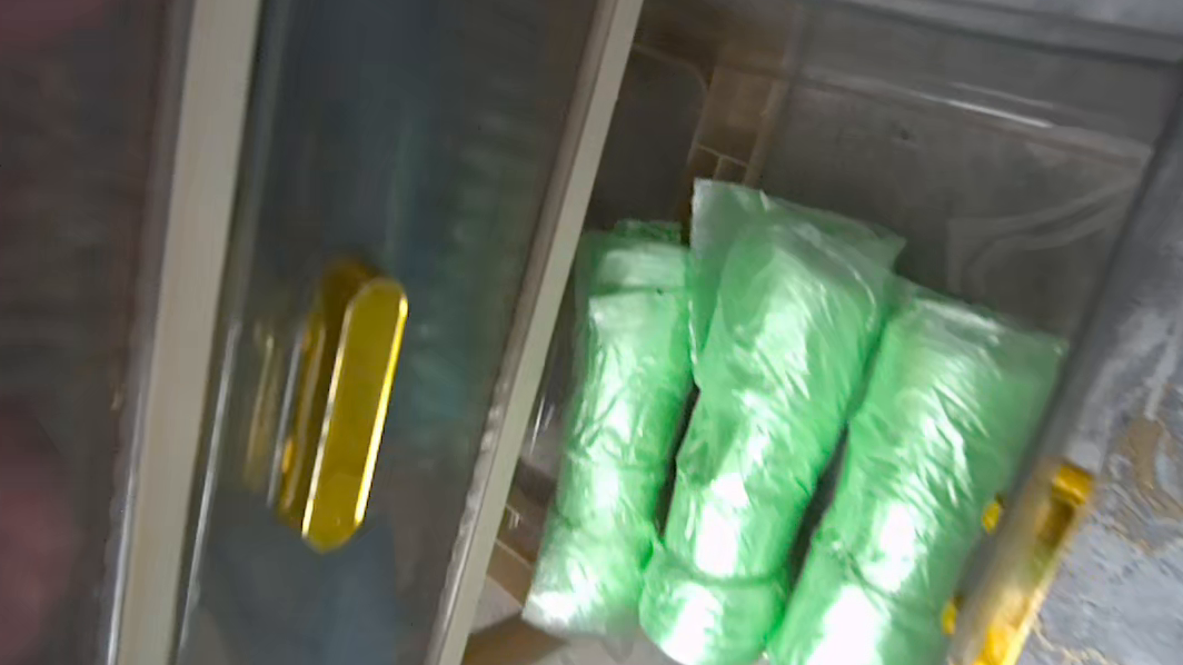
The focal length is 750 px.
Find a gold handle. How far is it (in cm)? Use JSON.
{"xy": [361, 306], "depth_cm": 12.3}
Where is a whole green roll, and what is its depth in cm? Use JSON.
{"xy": [962, 375], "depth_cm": 15.8}
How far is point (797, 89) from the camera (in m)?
0.218
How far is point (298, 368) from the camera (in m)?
0.125
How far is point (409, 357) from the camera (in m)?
0.143
